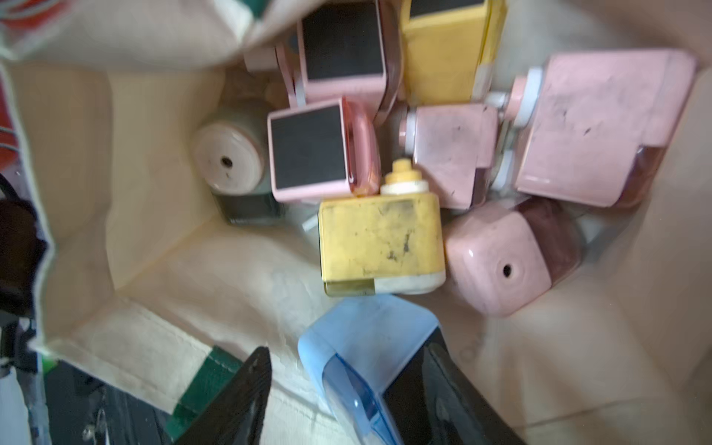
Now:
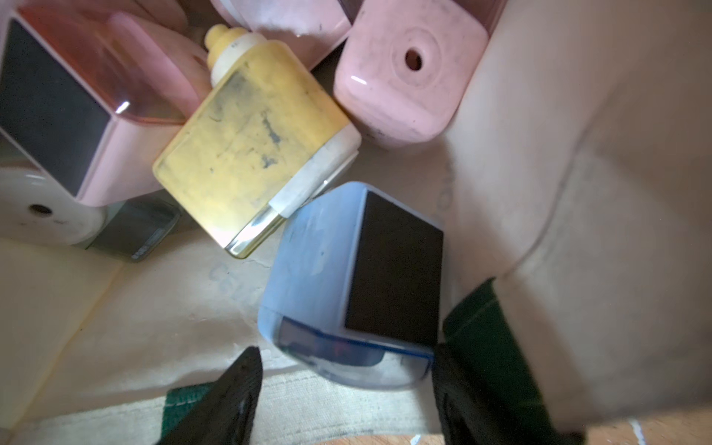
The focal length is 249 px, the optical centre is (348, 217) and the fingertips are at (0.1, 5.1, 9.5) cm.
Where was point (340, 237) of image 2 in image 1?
[406, 339]
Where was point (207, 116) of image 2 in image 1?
[377, 207]
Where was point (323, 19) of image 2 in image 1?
[457, 190]
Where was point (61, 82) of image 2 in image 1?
[335, 144]
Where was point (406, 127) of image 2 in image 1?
[480, 300]
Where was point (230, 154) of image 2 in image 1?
[373, 235]
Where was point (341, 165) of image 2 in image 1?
[427, 290]
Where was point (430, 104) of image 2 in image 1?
[503, 299]
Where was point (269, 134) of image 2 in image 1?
[404, 243]
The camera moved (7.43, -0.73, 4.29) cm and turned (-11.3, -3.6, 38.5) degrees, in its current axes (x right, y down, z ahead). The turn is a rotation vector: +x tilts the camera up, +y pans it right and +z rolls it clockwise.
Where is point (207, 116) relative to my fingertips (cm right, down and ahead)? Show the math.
Same point in image 1: (377, 207)
Lens distortion: small
Without the rotation = (377, 207) rotated by (11.3, 3.6, -38.5) degrees = (364, 138)
Disparity in x = 364 − 207 = 157 px
Pixels from centre = 364 − 348 = 16 px
Depth = (focal length × move right − pixels from centre × move ahead) ÷ disparity = (249 × 7.43 − 16 × 4.29) ÷ 157 = (1850.07 − 68.64) ÷ 157 = 1781.43 ÷ 157 = 11.3 cm
Right of the camera ≈ -6.4 cm
Down from the camera ≈ -4.2 cm
Offset = (right, down, depth) − fingertips = (-6.4, -4.2, 11.3) − (0.1, 5.1, 9.5) = (-6.5, -9.3, 1.8) cm
Between the fingers? no
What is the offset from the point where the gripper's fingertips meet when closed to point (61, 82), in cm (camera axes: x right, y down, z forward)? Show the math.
Same point in image 1: (335, 144)
Lens distortion: small
Without the rotation = (335, 144) rotated by (11.3, 3.6, -38.5) degrees = (287, 113)
Disparity in x = 287 − 61 = 226 px
Pixels from centre = 287 − 348 = -61 px
Depth = (focal length × move right − pixels from centre × move ahead) ÷ disparity = (249 × 7.43 − (-61) × 4.29) ÷ 226 = (1850.07 − (-261.69)) ÷ 226 = 2111.76 ÷ 226 = 9.3 cm
Right of the camera ≈ -10.8 cm
Down from the camera ≈ -4.7 cm
Offset = (right, down, depth) − fingertips = (-10.8, -4.7, 9.3) − (0.1, 5.1, 9.5) = (-10.9, -9.8, -0.2) cm
Between the fingers? no
